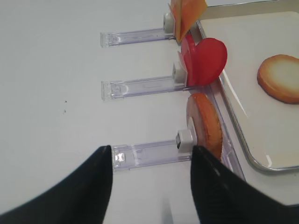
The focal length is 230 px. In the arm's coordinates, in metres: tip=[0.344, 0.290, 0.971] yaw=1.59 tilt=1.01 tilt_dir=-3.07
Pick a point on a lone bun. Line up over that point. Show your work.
Lone bun: pixel (204, 124)
Going straight down, the gripper lands at: (162, 220)
Gap right in the picture ≈ 0.052 m
Gap up in the picture ≈ 0.078 m
Picture right, in the arm's axes = (cos(yaw), sin(yaw)) = (cos(1.59), sin(1.59)) = (-0.019, 1.000)
Picture up, in the arm's axes = (-sin(yaw), cos(yaw)) = (-1.000, -0.019)
Move = gap right · picture right + gap up · picture up = 0.052 · (-0.019, 1.000) + 0.078 · (-1.000, -0.019) = (-0.079, 0.051) m
Target = tip + move = (0.344, 0.290) + (-0.079, 0.051) = (0.265, 0.341) m
Length of the move = √((-0.079)² + 0.051²) = 0.094 m
Lined up to begin with (within 0.02 m)? 0.094 ≥ 0.02, so no
